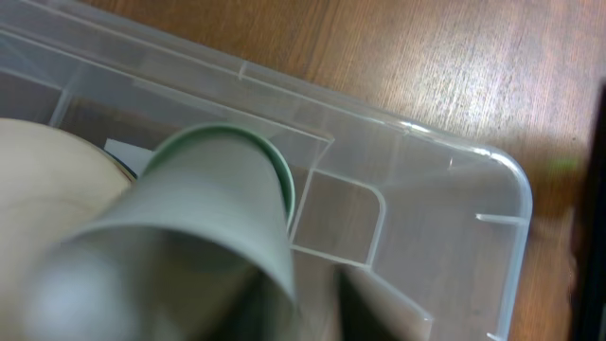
Does the gap between the lens and the spot at [422, 133] exceed 9 cm? Reply YES or NO. Answer: YES
Measure the spot at [552, 130] to the spot at [456, 123], straight line. In cm, please. Leave out the unit. Answer: 11.1
The spot at [552, 130] vs the spot at [146, 101]: is the first one nearer the camera? Reply YES or NO. Answer: NO
Give me the direct distance from the spot at [146, 101] to the spot at [422, 133]. In cm, please. Leave out the unit. Answer: 22.0
Is it the spot at [126, 135] or the spot at [456, 123] that's closer to the camera? Answer: spot at [126, 135]
Tell me the distance between the camera and the spot at [439, 218]. In cm, please. Leave out the unit. Answer: 29.0
